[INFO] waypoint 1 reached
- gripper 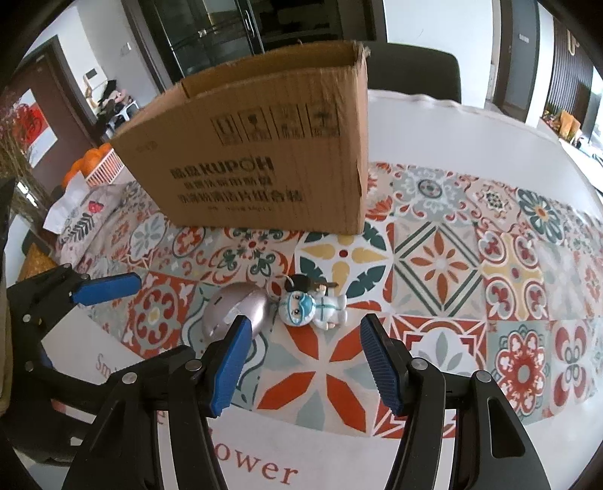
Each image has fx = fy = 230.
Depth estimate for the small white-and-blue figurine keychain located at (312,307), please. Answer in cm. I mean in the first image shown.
16.3 cm

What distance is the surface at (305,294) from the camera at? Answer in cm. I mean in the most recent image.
16.8 cm

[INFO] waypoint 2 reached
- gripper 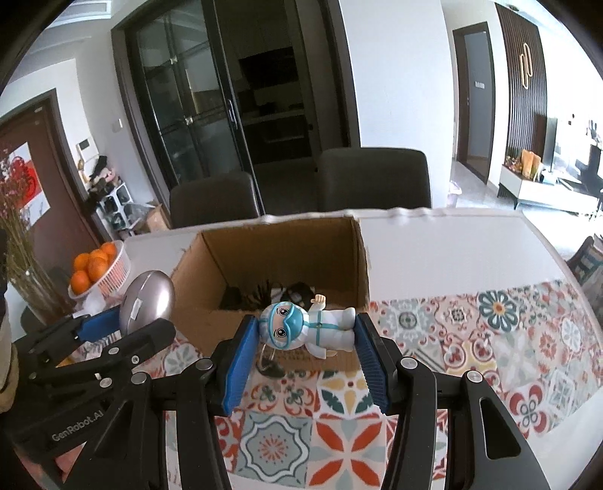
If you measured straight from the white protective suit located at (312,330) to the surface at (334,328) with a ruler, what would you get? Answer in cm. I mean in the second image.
1.1 cm

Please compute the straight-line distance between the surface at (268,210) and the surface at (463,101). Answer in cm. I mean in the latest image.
314.6 cm

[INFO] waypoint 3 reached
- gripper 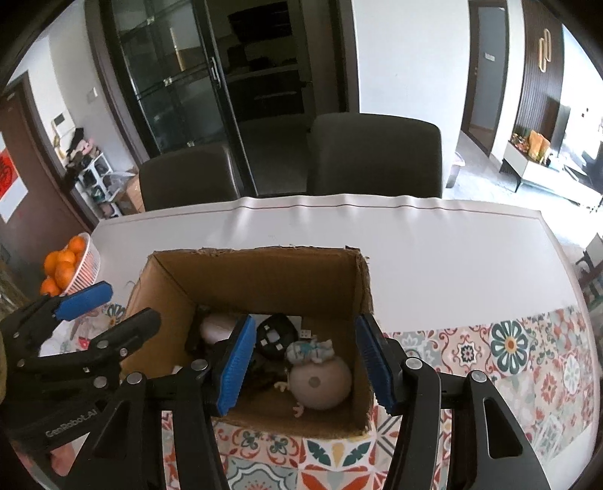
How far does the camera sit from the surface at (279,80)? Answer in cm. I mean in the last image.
230.9 cm

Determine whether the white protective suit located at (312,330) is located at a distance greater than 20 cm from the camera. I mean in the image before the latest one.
nope

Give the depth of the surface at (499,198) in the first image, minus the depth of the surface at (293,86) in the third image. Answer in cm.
-215.8 cm

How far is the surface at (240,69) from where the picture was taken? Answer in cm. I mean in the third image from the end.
19.4 cm

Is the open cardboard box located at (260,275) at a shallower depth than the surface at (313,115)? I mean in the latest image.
yep

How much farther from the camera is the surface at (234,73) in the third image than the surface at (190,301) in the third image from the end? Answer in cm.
209.1 cm

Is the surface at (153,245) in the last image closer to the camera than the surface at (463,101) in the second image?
yep

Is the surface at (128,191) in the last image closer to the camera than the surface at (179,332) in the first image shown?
nope

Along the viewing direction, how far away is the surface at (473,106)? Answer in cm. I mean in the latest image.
205.9 cm

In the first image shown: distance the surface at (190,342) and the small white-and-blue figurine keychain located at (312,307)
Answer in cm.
12.3 cm

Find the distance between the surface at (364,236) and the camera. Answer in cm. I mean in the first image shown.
21.2 cm

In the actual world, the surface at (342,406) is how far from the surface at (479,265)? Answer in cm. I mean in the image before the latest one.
37.5 cm

